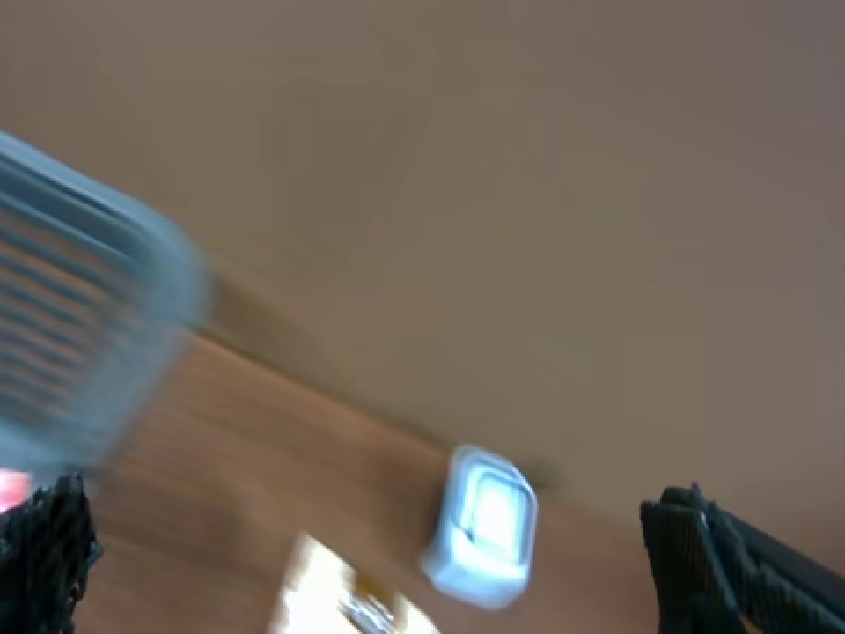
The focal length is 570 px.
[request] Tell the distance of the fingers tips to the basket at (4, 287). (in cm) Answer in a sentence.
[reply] The distance from the fingertips to the basket at (4, 287) is 38.5 cm.
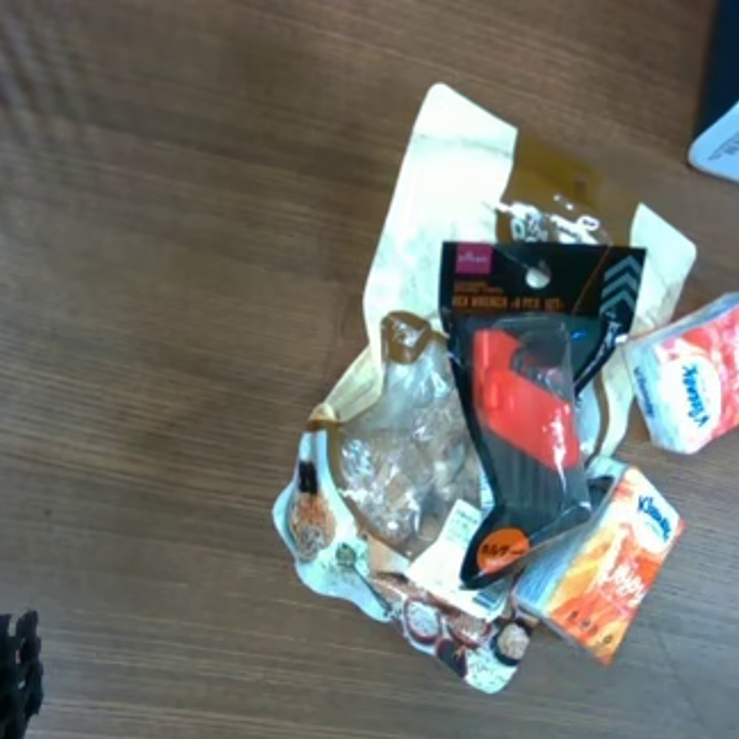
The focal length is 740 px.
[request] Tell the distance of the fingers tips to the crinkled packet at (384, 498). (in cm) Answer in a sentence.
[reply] The distance from the fingertips to the crinkled packet at (384, 498) is 19.6 cm.
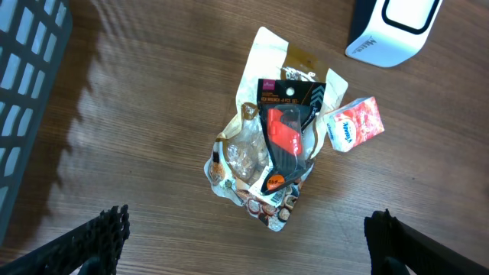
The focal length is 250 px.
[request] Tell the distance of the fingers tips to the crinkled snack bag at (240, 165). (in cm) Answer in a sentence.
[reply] The distance from the fingertips to the crinkled snack bag at (240, 165) is 19.4 cm.
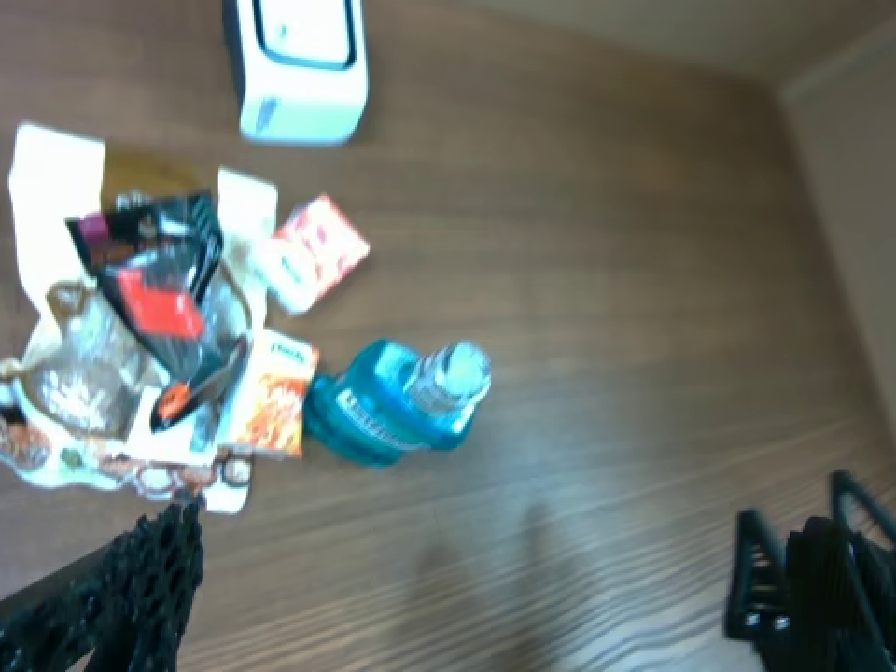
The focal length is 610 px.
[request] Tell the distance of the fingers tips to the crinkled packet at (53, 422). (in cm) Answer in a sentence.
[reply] The distance from the fingertips to the crinkled packet at (53, 422) is 32.5 cm.
